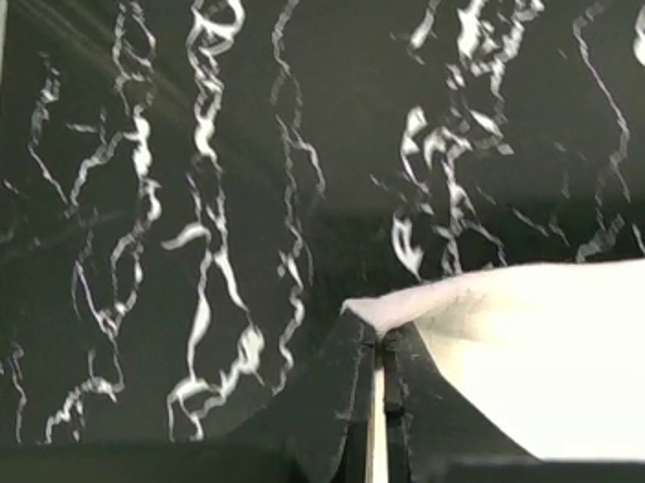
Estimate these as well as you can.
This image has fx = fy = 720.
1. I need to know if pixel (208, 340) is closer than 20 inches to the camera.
yep
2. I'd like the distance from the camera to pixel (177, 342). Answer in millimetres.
I'd estimate 351 millimetres.
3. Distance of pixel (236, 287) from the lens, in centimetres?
It's roughly 35 centimetres from the lens.
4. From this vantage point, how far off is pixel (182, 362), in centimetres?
About 35 centimetres.
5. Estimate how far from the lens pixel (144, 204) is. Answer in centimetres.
Roughly 36 centimetres.
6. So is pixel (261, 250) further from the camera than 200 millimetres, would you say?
yep
